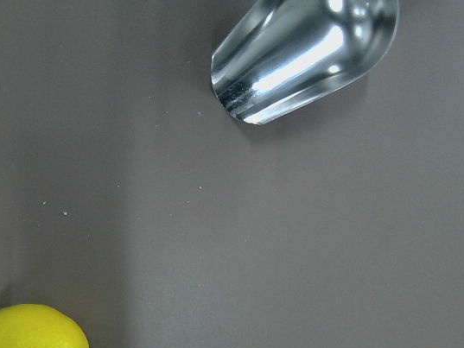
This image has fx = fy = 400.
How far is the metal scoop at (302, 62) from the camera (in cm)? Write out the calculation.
Real span: about 12.8 cm
Endpoints: (212, 62), (377, 62)
Span in pixels = 377 - 212 = 165 px
Distance from the camera = focal length * real span / span in pixels = 400 * 12.8 / 165 = 31.0 cm
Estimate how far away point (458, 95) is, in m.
0.350
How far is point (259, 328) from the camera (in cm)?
36.5
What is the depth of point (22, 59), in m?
0.333
